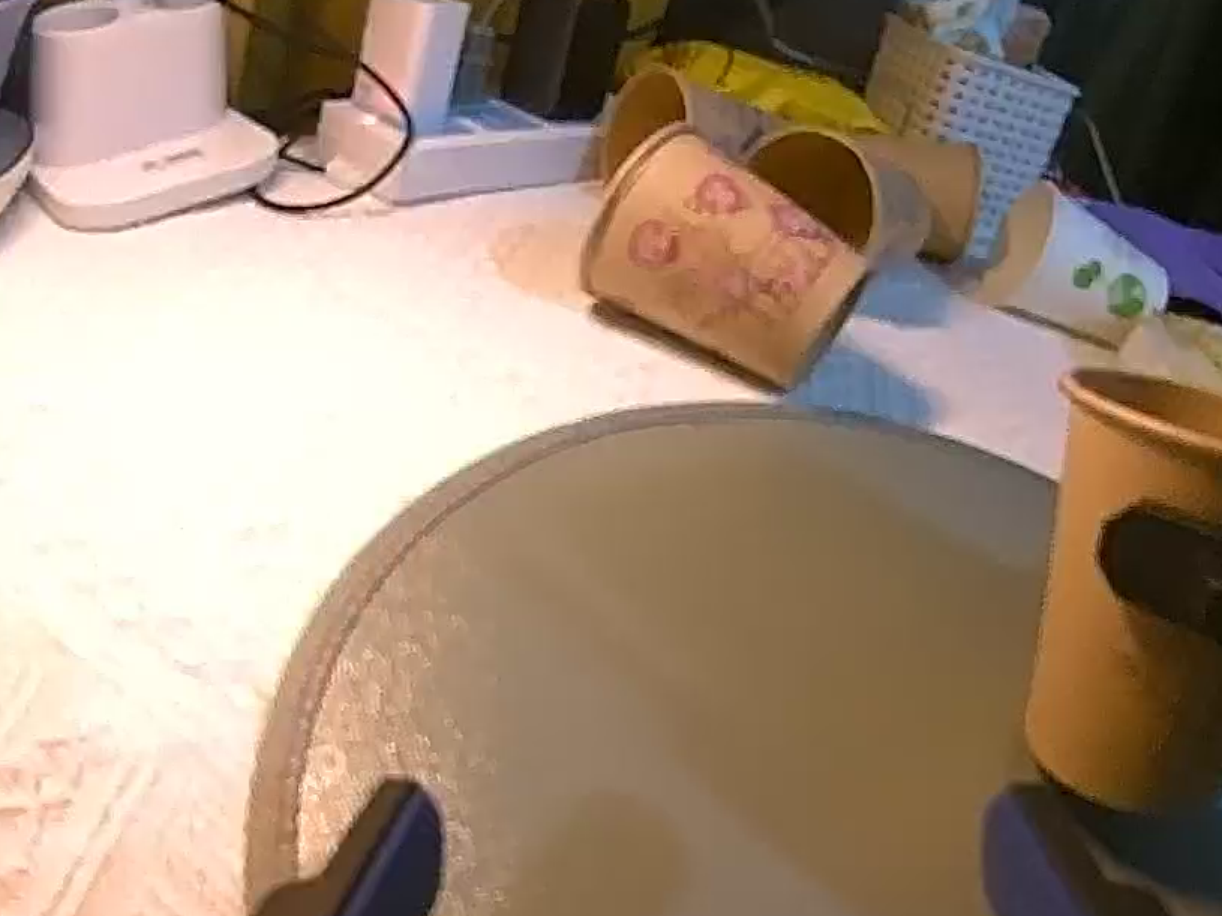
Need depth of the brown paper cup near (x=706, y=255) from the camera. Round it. 28 cm
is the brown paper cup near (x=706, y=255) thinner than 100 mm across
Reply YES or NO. YES
